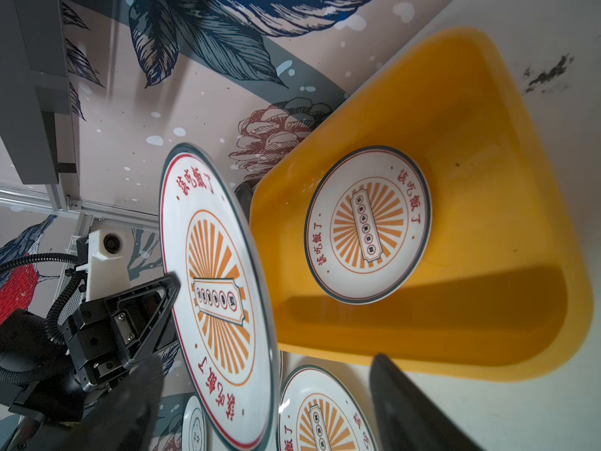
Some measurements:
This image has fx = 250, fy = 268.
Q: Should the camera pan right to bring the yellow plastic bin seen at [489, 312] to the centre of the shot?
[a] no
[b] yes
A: b
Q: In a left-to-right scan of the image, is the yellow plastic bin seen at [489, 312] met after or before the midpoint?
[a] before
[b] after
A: b
